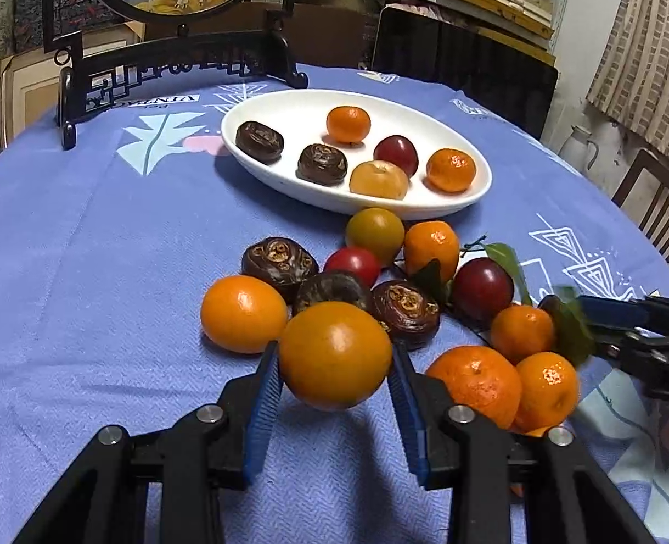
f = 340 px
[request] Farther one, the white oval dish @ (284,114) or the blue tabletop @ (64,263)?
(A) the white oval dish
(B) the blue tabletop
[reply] A
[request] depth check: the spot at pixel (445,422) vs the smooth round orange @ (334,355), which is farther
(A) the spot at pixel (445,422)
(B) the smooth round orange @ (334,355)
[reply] B
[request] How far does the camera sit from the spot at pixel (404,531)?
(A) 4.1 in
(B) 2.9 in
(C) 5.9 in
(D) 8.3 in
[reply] A
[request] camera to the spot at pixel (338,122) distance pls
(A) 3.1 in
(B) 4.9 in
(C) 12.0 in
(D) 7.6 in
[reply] C
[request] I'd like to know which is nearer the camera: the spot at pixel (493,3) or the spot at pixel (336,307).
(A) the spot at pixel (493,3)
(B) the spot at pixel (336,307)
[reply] B
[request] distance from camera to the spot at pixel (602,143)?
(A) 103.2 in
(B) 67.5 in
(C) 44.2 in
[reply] C
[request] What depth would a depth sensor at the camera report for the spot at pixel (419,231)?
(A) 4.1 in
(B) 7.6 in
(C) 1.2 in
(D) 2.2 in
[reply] B
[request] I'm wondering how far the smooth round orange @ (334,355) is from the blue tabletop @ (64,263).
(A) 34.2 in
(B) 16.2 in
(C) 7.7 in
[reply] C
